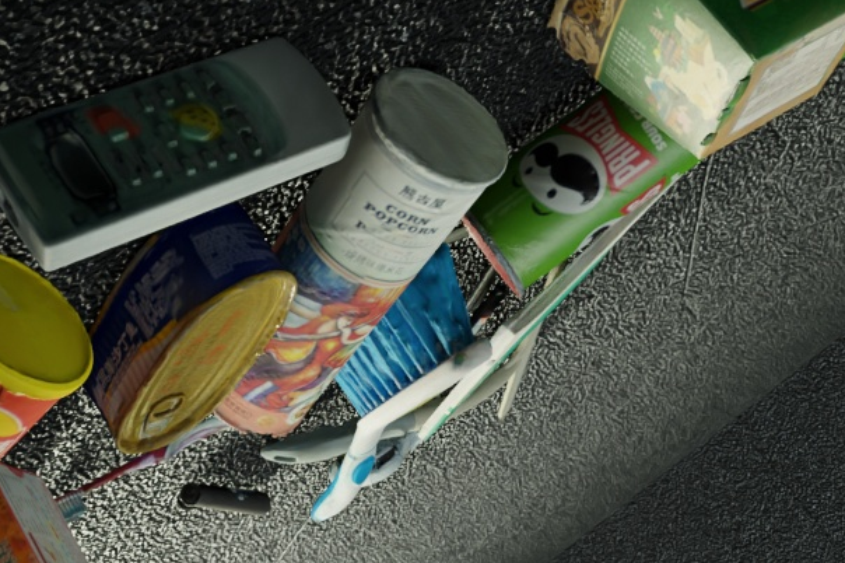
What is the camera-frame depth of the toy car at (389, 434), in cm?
109.5
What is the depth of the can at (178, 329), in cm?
63.3
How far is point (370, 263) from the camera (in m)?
0.616
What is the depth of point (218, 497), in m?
0.966
